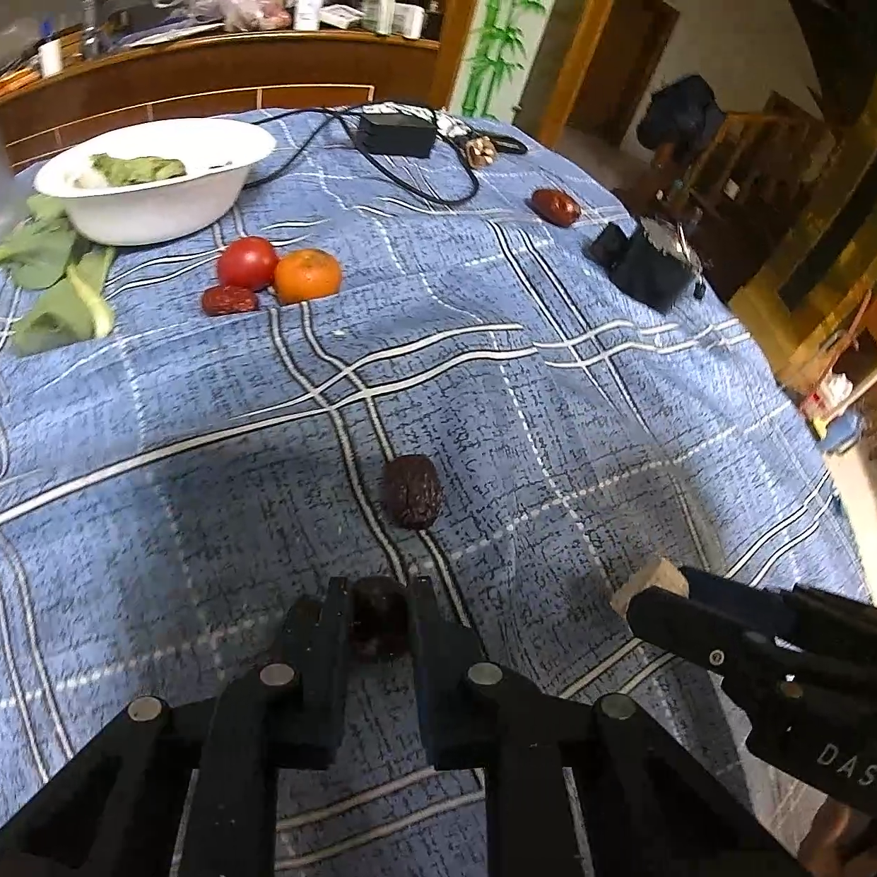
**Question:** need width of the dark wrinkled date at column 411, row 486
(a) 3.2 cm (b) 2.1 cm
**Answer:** b

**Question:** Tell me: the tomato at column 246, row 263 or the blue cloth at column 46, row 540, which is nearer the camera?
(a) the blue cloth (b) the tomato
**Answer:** a

